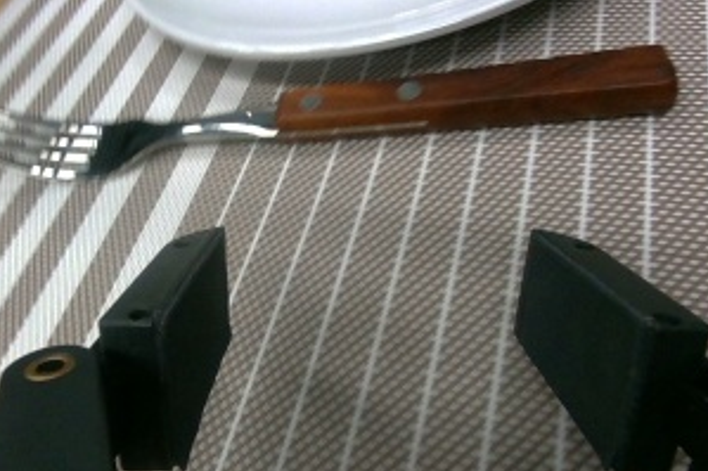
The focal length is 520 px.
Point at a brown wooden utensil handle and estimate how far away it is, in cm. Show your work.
Pixel: (607, 84)
Edge pixels: (277, 122), (672, 76)
Apparent size = √((672 - 277)² + (122 - 76)²) = 398 px
True size ≈ 9.6 cm
Depth = focal length × true size / apparent size = 520 × 9.6 / 398 = 12.5 cm
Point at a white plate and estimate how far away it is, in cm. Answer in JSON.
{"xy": [242, 8], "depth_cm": 17.8}
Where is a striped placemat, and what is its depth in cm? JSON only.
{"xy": [389, 422], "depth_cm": 10.3}
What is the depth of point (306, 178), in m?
0.140
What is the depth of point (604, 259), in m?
0.080
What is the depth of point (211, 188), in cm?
14.8
